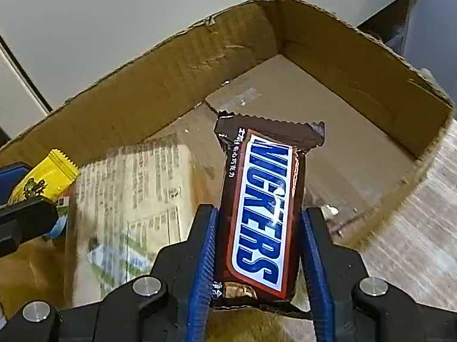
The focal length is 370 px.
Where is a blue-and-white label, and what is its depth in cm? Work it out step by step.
Location: (260, 241)
Edge pixels: (237, 212), (287, 216)
Size in pixels = √((287 − 237)² + (216 − 212)²) = 50 px
Physical size ≈ 1.5 cm
Distance = focal length × physical size ÷ size in pixels = 370 × 1.5 ÷ 50 = 11.1 cm
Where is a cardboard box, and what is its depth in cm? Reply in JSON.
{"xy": [280, 59], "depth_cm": 29.3}
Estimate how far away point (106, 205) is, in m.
0.189
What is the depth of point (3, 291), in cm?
14.1
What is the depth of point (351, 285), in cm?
7.9
